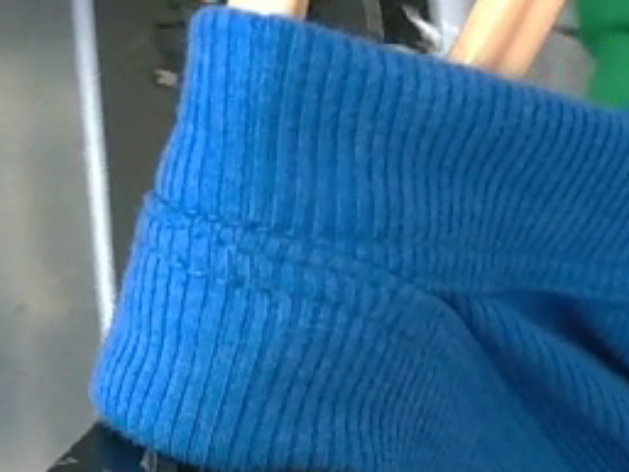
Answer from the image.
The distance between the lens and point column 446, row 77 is ten centimetres.
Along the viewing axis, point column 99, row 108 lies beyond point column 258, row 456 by forty-five centimetres.
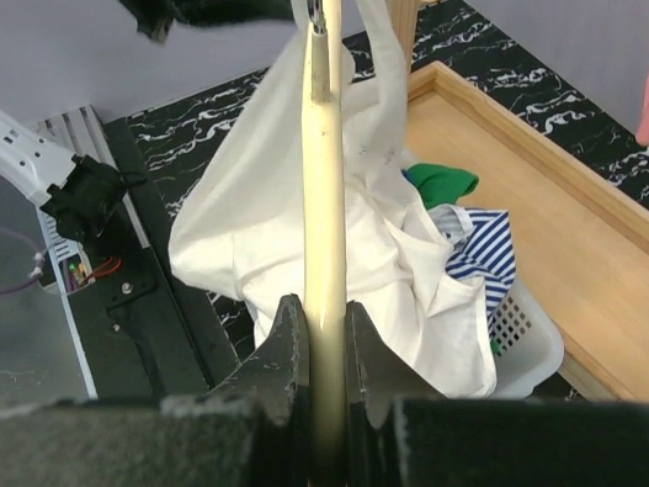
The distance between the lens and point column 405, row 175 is fifty-eight centimetres.
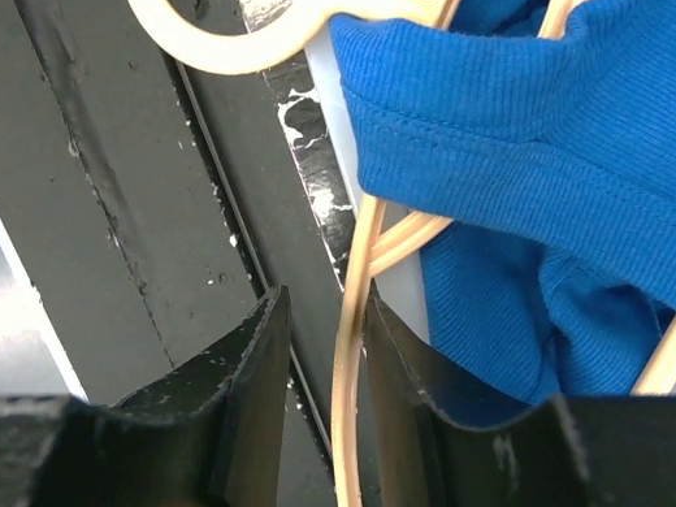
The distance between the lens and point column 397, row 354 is ten centimetres.
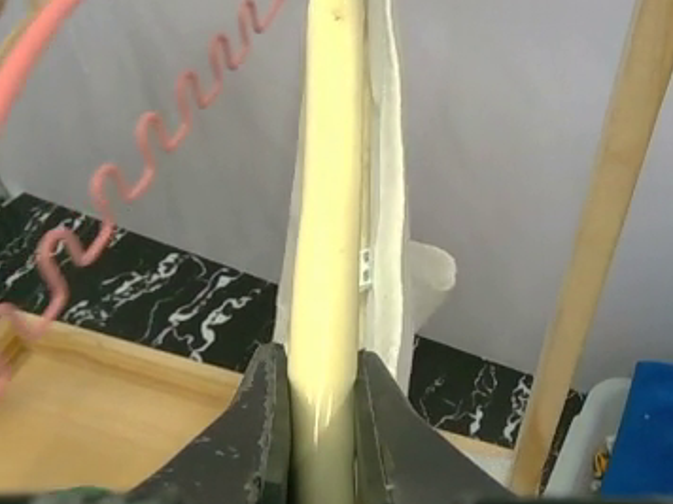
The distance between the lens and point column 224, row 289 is eighty-nine centimetres.
